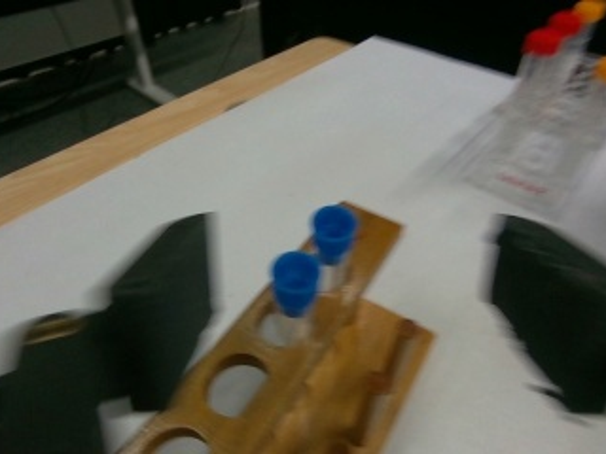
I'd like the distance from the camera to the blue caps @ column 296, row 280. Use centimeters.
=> Close to 13.3 centimeters.
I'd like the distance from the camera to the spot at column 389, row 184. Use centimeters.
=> Close to 35.7 centimeters.
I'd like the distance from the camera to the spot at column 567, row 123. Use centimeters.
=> Close to 28.5 centimeters.
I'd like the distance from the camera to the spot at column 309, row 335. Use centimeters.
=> Close to 15.5 centimeters.
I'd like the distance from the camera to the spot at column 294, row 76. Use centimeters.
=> Close to 55.1 centimeters.
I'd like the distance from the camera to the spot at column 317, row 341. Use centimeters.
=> Close to 15.3 centimeters.
